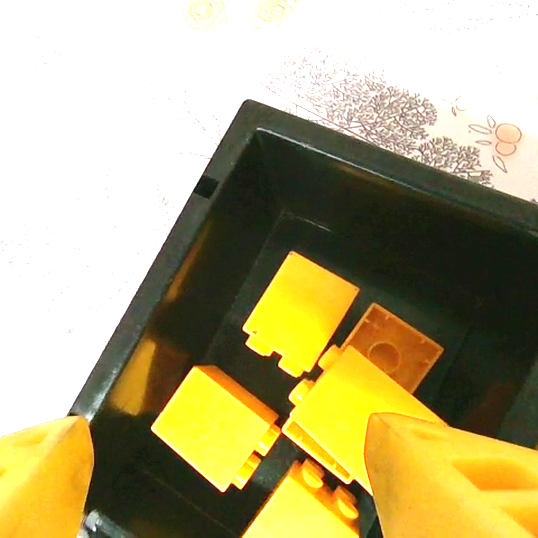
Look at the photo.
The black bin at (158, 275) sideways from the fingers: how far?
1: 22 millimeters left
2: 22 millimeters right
1
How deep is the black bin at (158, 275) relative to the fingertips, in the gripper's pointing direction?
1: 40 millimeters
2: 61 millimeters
2
